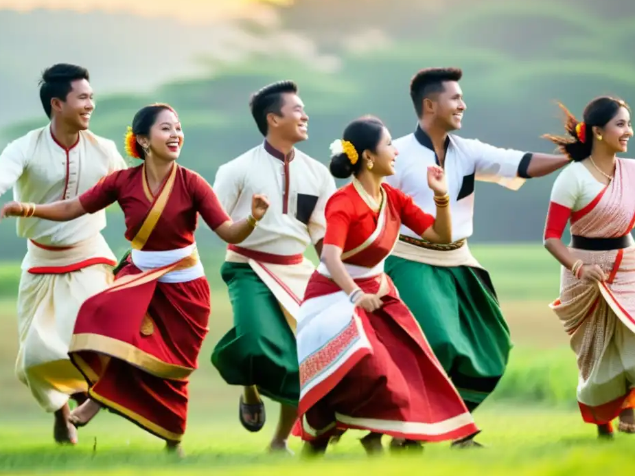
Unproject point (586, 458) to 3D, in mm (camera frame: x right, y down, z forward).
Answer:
(996, 815, 10364)

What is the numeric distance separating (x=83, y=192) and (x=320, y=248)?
127cm

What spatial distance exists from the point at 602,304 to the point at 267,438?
11.2 feet

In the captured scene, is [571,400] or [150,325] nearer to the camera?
[150,325]

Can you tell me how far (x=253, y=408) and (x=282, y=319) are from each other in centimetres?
65

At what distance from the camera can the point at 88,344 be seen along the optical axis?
13.0 meters

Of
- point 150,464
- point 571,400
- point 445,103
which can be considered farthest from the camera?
point 571,400

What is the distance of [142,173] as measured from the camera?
43.9ft

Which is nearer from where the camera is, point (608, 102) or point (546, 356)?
point (608, 102)

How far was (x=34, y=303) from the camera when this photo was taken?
596 inches

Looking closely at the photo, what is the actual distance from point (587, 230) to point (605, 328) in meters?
0.52

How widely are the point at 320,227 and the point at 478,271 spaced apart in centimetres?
85

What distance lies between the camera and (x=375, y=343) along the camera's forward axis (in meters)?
12.0

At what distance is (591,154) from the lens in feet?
46.8

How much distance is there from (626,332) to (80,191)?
9.95 ft

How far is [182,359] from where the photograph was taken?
13414 millimetres

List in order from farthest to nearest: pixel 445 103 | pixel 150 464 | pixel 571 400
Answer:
pixel 571 400
pixel 445 103
pixel 150 464

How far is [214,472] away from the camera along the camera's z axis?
10656 mm

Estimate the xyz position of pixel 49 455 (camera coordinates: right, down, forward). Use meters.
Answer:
(-1.33, 1.08, 13.89)

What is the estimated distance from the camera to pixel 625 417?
1484 cm

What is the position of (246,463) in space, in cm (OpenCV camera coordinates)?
(-31, 97, 1205)

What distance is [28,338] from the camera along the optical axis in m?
14.9

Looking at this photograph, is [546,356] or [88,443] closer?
[88,443]
